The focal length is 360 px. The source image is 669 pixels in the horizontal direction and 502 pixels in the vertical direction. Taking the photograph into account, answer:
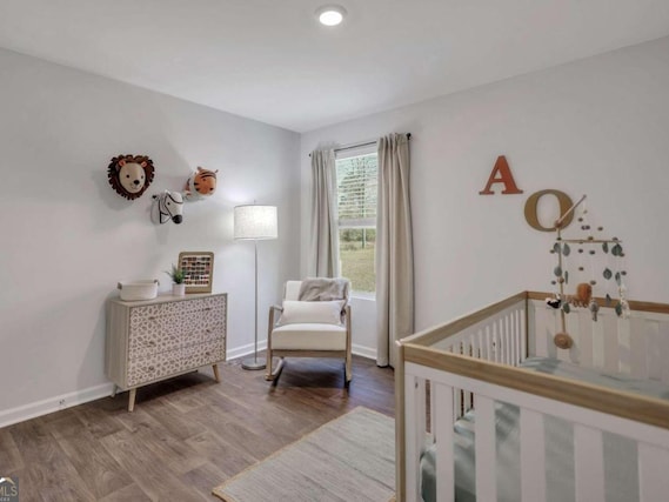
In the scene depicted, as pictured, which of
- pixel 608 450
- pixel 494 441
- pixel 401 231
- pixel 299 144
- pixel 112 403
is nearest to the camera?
pixel 494 441

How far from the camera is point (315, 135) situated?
4.05m

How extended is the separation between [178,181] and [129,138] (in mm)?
492

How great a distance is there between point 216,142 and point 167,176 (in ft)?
2.02

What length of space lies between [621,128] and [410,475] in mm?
2529

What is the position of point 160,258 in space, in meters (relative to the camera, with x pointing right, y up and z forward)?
(-1.47, -0.06, 2.96)

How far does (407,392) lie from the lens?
120 centimetres

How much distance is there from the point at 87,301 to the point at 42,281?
0.31m

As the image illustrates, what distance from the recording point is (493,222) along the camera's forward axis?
2.91 m

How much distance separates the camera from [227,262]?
345cm

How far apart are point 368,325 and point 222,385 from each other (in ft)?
4.98

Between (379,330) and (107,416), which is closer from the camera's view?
(107,416)

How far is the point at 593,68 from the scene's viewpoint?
2492mm

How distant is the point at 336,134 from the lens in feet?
12.6

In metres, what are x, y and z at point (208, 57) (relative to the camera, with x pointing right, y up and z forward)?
(-0.85, 1.30, 2.37)

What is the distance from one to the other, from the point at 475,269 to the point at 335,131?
2.04m

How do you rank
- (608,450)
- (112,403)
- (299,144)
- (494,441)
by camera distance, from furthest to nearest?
(299,144) → (112,403) → (608,450) → (494,441)

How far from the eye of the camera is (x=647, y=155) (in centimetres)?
234

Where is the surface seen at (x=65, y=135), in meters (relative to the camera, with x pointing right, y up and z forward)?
(-1.88, 0.80, 2.43)

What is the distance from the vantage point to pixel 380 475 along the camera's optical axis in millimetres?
1792

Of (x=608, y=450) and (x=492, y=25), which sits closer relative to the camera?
(x=608, y=450)

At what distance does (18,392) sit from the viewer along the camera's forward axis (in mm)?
2256

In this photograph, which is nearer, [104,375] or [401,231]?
[104,375]
